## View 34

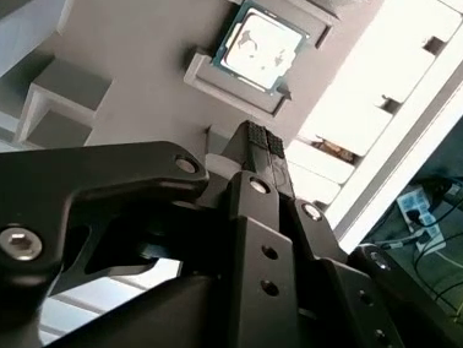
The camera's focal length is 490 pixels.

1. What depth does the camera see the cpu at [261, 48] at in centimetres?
24.9 centimeters.
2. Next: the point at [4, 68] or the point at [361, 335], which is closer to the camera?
The point at [361, 335].
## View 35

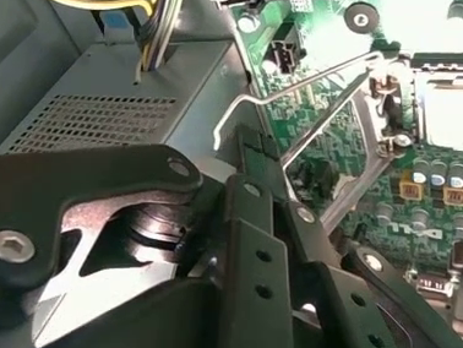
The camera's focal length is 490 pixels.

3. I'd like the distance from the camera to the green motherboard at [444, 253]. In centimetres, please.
24.7 centimeters.
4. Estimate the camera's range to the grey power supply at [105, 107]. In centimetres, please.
20.8 centimeters.
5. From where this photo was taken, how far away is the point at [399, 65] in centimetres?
17.2 centimeters.
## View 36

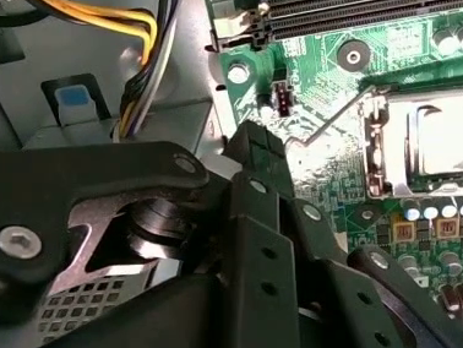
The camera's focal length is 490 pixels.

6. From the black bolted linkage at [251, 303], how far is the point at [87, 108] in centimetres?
16.0 centimeters.
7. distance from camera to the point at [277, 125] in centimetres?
19.9 centimeters.
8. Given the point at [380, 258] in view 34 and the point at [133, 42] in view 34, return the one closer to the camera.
The point at [380, 258] in view 34.
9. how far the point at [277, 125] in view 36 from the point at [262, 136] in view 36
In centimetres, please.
4.4 centimeters.
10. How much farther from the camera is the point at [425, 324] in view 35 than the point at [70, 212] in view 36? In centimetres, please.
2.1 centimeters.
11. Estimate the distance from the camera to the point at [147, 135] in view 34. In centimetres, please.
28.8 centimeters.
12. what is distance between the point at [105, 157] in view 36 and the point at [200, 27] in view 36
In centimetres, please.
10.5 centimeters.
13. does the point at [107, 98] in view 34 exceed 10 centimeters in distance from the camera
Yes.
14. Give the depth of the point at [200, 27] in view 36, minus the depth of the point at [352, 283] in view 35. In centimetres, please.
9.2 centimeters.
